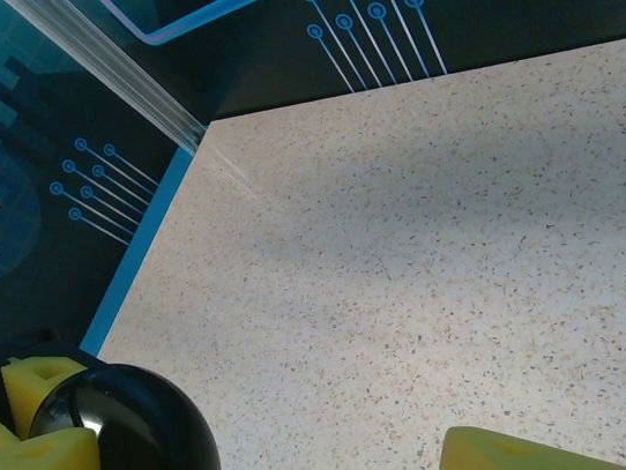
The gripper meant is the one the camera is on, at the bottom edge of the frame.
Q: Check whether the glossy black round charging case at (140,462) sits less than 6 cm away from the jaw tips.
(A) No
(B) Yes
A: (B) Yes
